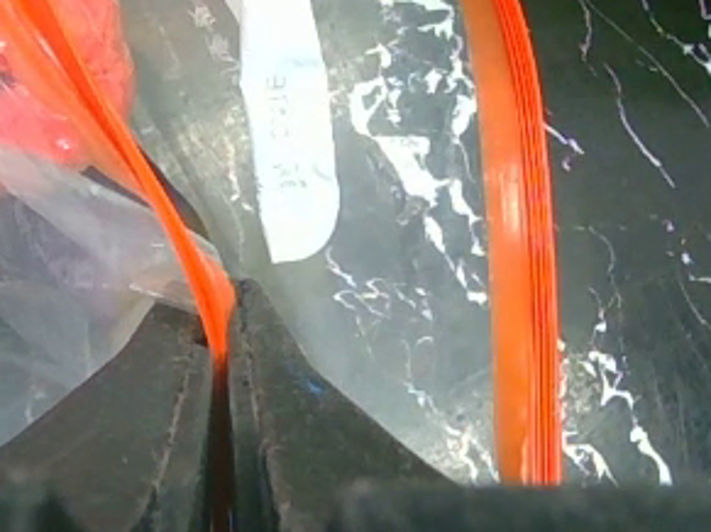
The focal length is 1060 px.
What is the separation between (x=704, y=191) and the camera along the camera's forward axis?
422 mm

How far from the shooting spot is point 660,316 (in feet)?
1.348

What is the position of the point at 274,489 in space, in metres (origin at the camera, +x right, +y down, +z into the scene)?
(-0.006, 0.016, 0.077)

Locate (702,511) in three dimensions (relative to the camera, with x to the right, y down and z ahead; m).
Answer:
(0.011, 0.008, 0.035)

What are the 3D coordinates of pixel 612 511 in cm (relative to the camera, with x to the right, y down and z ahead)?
(0.8, 0.8, 3.5)

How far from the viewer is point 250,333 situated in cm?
11.7

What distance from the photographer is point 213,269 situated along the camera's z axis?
0.116 metres

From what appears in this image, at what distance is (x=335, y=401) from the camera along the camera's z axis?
3.89 inches

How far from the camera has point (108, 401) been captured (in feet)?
0.315

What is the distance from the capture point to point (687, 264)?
0.416m

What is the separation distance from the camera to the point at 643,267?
0.411 m

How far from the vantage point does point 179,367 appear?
0.107 m
